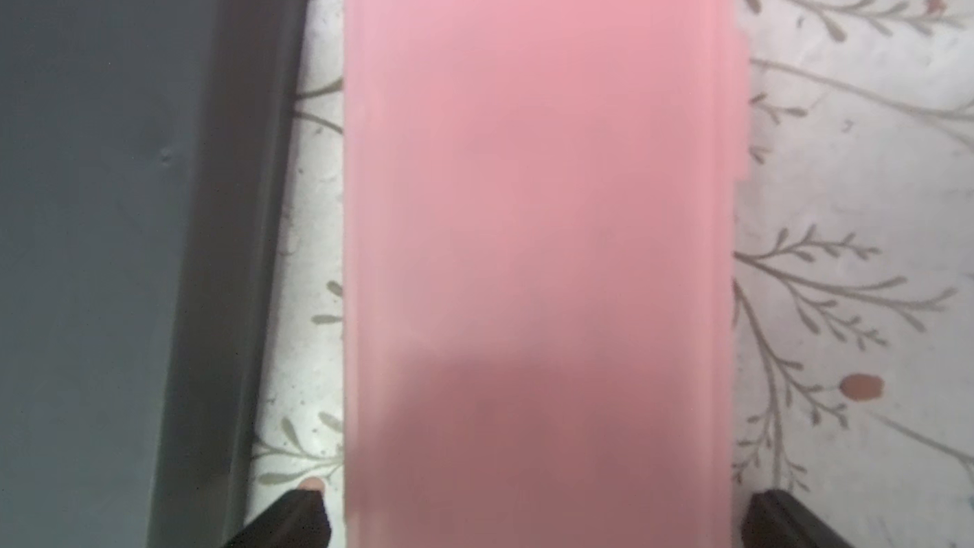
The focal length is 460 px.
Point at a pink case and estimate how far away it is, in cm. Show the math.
Pixel: (547, 80)
Edges: (345, 264), (729, 264)
Size in the image = 729 - 345 = 384 px
True size ≈ 8.8 cm
Depth = focal length × true size / size in the image = 460 × 8.8 / 384 = 10.5 cm
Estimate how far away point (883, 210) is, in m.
0.097
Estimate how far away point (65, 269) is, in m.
0.091
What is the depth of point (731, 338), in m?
0.100
